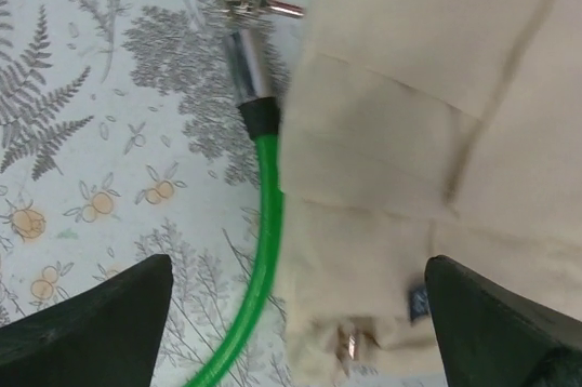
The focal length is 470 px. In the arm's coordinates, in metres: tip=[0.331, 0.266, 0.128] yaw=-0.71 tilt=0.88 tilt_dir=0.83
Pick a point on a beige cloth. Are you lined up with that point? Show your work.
Beige cloth: at (517, 111)
Spot straight below the gripper: (295, 246)
Gap right in the picture ≈ 0.098 m
Gap up in the picture ≈ 0.061 m
Picture right, in the arm's axes = (cos(yaw), sin(yaw)) = (cos(-0.71), sin(-0.71)) = (0.758, -0.652)
Picture up, in the arm's axes = (-sin(yaw), cos(yaw)) = (0.652, 0.758)
Move = gap right * picture right + gap up * picture up = 0.098 * (0.758, -0.652) + 0.061 * (0.652, 0.758) = (0.114, -0.018) m
Goal = tip + move = (0.331, 0.266) + (0.114, -0.018) = (0.445, 0.248) m
Distance to move = sqrt(0.114^2 + (-0.018)^2) = 0.115 m
Lined up (within 0.02 m)? 0.115 >= 0.02, so no
